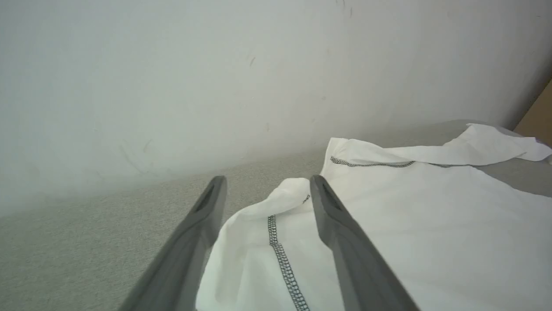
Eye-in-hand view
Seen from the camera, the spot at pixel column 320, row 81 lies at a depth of 16.6 inches.
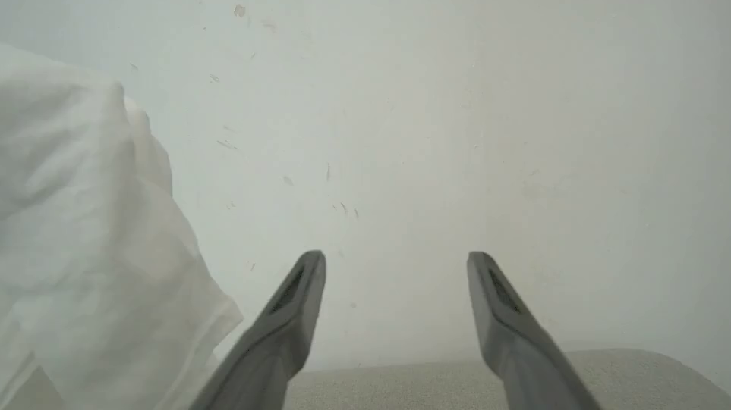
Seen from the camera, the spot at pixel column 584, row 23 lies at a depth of 18.9 inches.
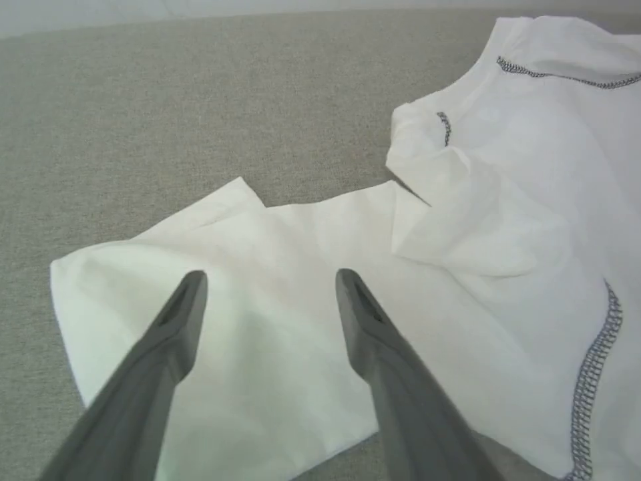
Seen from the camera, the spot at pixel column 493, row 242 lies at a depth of 6.1 inches.
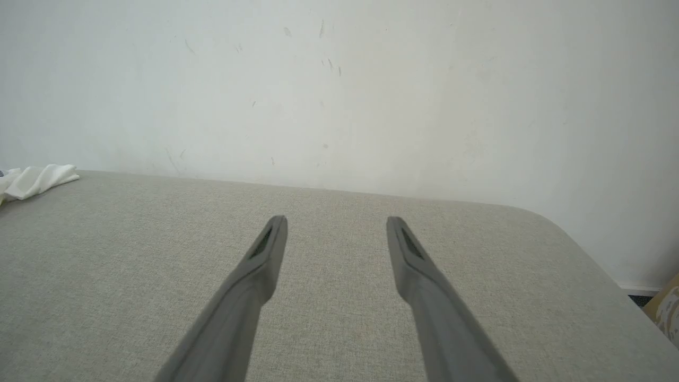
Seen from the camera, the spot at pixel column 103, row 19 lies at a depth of 19.5 inches.
